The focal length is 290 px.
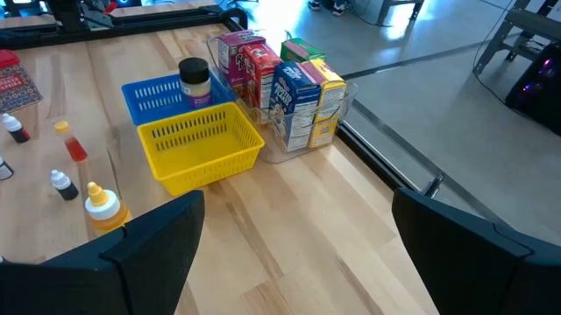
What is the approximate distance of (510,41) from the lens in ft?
8.533

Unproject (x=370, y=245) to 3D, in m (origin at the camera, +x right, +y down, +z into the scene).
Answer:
(0.121, 0.116, 0.372)

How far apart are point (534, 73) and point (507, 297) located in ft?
9.183

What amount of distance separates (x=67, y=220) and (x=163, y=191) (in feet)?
0.387

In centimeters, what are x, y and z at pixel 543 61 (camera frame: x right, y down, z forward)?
(189.5, -68.1, 201.3)

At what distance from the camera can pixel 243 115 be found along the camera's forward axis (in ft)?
1.448

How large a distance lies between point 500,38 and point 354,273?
9.600ft

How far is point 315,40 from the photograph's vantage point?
9.283 ft

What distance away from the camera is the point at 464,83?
246.5 cm

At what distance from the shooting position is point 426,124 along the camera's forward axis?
2.010 meters

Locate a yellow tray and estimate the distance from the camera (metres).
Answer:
[203, 143], 0.468 metres

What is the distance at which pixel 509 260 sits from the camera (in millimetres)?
60

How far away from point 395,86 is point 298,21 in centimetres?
143.7

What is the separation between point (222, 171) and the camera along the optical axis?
40.5 centimetres

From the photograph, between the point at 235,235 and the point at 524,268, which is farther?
the point at 235,235

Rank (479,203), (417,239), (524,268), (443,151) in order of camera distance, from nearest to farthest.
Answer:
(524,268), (417,239), (479,203), (443,151)

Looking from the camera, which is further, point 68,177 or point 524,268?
point 68,177

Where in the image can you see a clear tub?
[337,114]

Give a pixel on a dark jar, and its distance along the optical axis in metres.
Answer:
(194, 79), 0.423 metres

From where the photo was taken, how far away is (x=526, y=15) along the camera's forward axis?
2093mm

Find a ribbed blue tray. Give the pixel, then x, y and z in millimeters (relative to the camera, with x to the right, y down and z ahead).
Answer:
(150, 99), at (-224, -102, 499)
